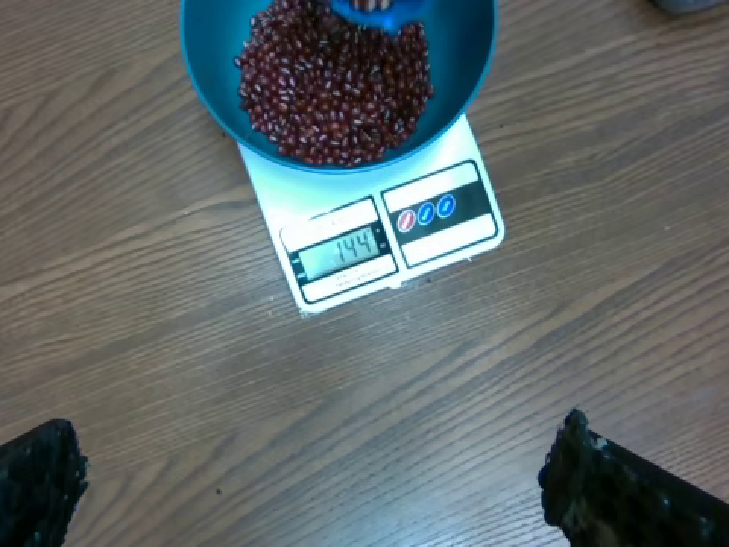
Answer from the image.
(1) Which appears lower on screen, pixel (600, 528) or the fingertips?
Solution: pixel (600, 528)
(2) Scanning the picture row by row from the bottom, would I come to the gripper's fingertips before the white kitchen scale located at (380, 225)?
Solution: yes
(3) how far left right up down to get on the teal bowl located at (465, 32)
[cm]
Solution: 8.3 right, 7.3 up
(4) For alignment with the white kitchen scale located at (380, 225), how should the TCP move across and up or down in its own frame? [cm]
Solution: 3.9 right, 4.6 down
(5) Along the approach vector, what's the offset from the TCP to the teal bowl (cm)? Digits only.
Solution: 25.0
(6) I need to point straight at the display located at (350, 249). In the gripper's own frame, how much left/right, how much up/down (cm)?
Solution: 1.8 right, 6.1 down
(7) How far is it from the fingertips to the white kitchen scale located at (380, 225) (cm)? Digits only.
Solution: 25.4
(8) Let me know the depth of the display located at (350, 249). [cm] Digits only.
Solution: 33.8
